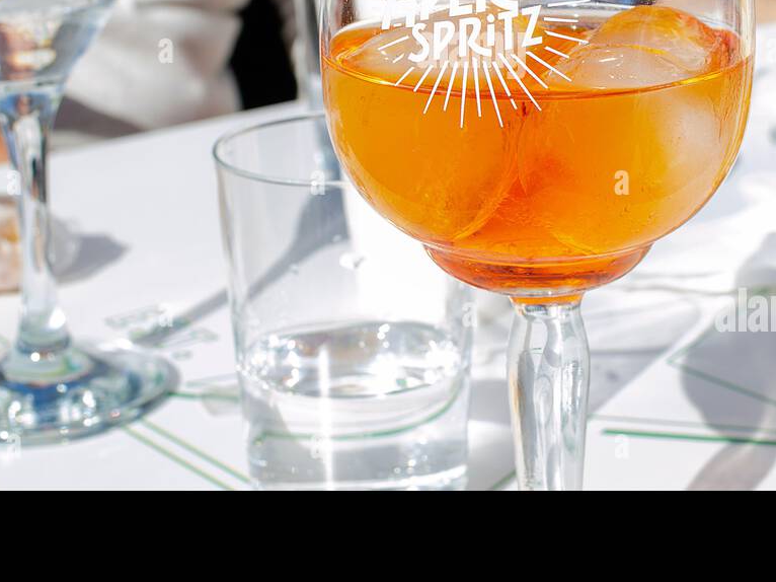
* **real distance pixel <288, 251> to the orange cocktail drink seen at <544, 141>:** 111 mm.
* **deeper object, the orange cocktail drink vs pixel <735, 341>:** Pixel <735, 341>.
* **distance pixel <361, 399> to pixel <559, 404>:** 70 mm.
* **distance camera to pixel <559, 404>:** 483 mm.
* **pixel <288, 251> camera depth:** 547 mm.
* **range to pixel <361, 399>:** 534 mm.
